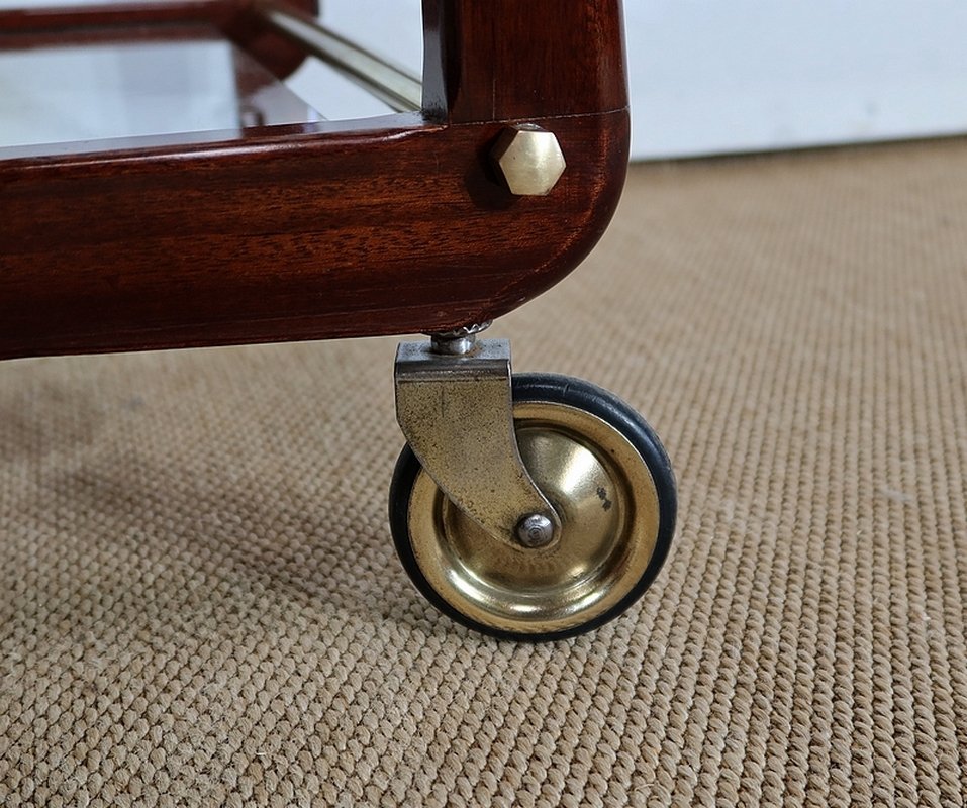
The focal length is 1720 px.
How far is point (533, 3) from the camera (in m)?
0.383
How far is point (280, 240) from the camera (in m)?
0.396
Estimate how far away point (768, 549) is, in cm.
49.5
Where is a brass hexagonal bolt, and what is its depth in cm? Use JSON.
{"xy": [528, 160], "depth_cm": 38.6}
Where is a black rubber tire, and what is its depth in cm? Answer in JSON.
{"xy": [587, 404], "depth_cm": 42.9}
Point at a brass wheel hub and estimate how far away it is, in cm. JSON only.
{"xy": [573, 553], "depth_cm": 44.6}
